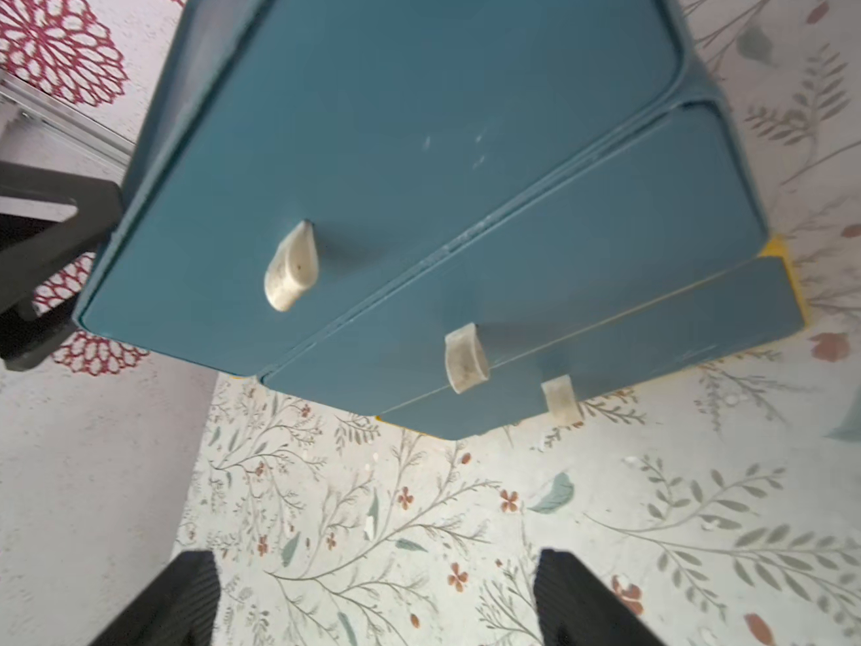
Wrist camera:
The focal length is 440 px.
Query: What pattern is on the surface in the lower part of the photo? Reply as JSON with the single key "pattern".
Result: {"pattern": "flowers and leafy stems"}
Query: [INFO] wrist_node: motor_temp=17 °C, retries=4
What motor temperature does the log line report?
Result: 17 °C
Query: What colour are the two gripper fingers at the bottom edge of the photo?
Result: Black
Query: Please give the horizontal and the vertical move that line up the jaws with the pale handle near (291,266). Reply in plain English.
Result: 2.3 cm to the left and 5.0 cm up in the end effector's frame.
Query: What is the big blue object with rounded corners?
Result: It looks like a small set of drawers.
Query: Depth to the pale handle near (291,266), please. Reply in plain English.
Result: The pale handle near (291,266) sits about 11.5 cm away.
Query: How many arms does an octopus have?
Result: Eight arms
